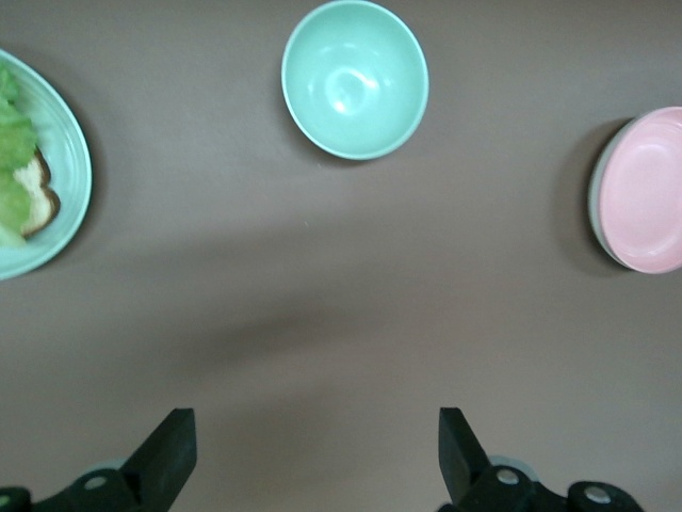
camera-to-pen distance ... Not in frame
